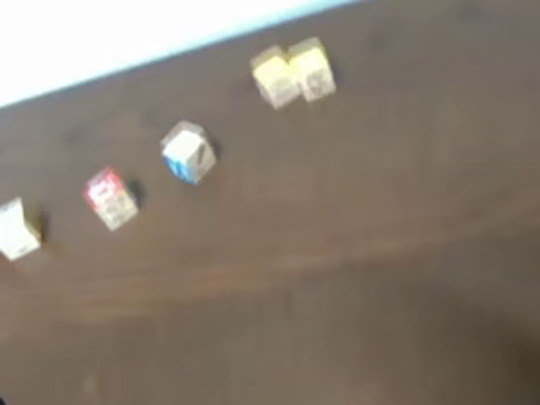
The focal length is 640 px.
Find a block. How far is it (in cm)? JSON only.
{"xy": [190, 157], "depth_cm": 53.3}
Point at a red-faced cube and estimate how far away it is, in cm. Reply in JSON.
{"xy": [108, 192], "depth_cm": 53.1}
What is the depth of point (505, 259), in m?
0.417
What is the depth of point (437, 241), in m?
0.442
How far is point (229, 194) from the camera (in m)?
0.533
